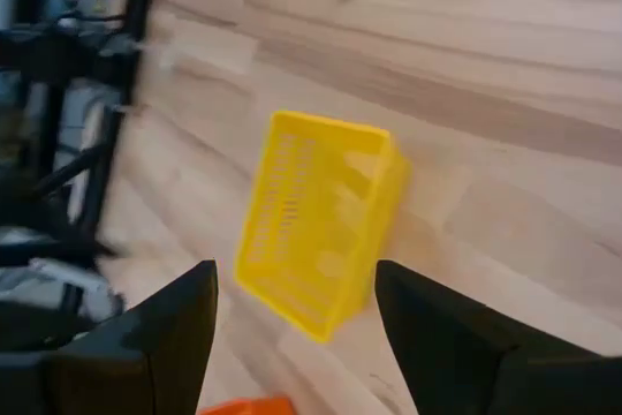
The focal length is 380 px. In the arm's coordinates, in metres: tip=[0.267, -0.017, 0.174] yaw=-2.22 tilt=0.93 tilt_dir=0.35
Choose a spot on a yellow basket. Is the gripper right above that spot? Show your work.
Yellow basket: pixel (332, 174)
Spot straight below the gripper: (507, 258)
Error right in the picture: about -0.130 m
Error up in the picture: about 0.068 m
Picture right, in the arm's axes = (cos(yaw), sin(yaw)) = (cos(-2.22), sin(-2.22)) = (-0.605, -0.797)
Picture up, in the arm's axes = (-sin(yaw), cos(yaw)) = (0.797, -0.605)
Move = error right * picture right + error up * picture up = -0.130 * (-0.605, -0.797) + 0.068 * (0.797, -0.605) = (0.133, 0.062) m
New position = tip + move = (0.267, -0.017) + (0.133, 0.062) = (0.400, 0.045) m
Length of the move = sqrt(0.133^2 + 0.062^2) = 0.147 m
Lined up (within 0.02 m)? 0.147 >= 0.02, so no
